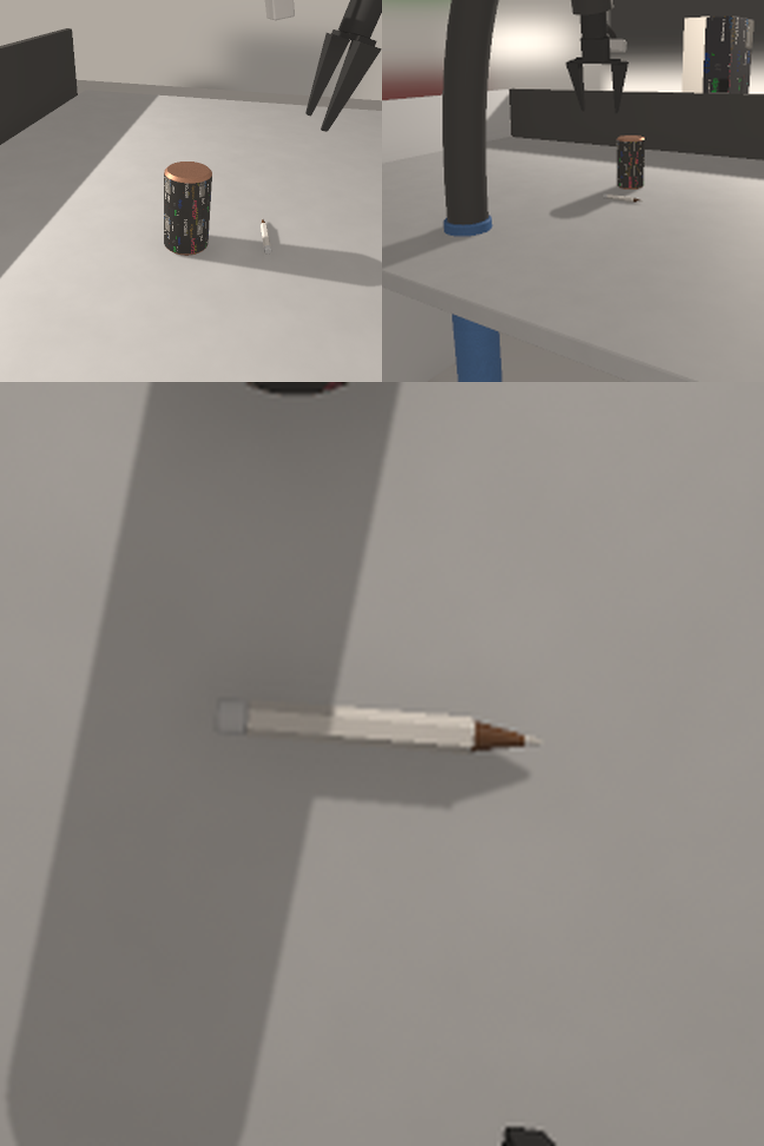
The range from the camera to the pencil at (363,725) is 12 inches.
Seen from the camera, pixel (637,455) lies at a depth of 13 inches.
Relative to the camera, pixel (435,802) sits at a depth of 13 inches.
